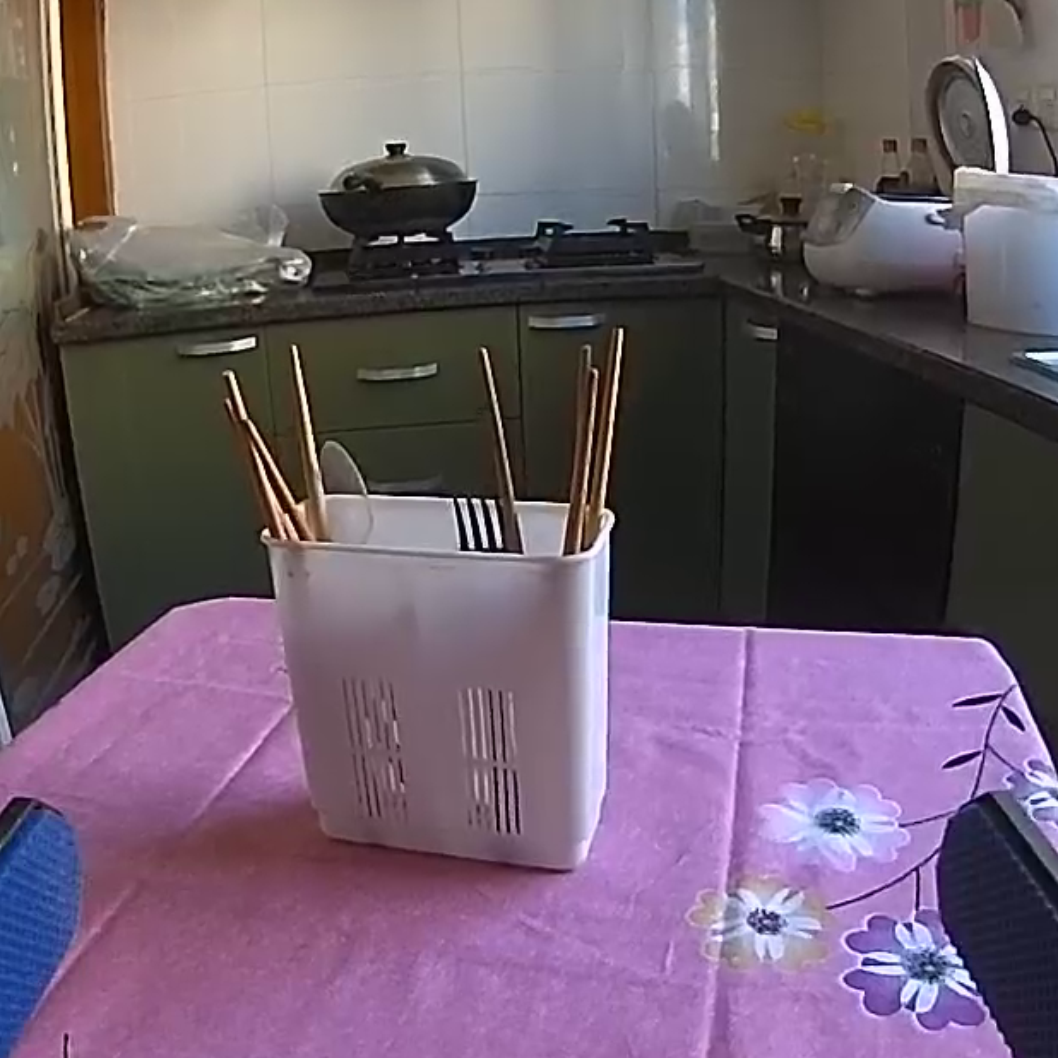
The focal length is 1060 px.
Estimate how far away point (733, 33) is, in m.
2.328
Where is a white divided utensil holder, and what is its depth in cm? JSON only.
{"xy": [451, 680], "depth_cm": 43.9}
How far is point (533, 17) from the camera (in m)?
2.271
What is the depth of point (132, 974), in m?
0.401
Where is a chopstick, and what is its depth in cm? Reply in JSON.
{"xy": [317, 517], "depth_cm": 48.1}
